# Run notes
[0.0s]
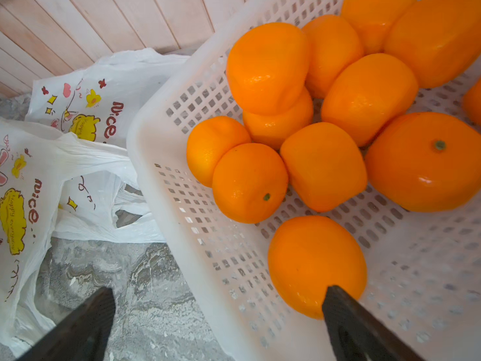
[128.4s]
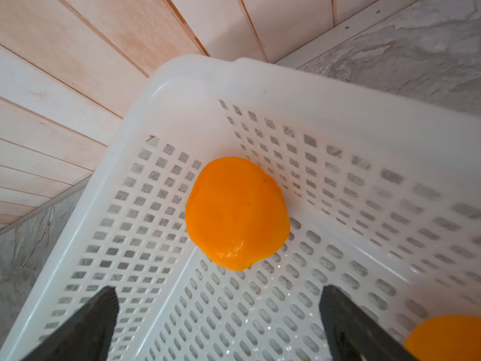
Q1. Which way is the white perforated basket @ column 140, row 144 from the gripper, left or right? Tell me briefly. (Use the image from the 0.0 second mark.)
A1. I'd say left.

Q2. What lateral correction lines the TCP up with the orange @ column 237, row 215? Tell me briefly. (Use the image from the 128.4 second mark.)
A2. Looks like 0.9 cm right.

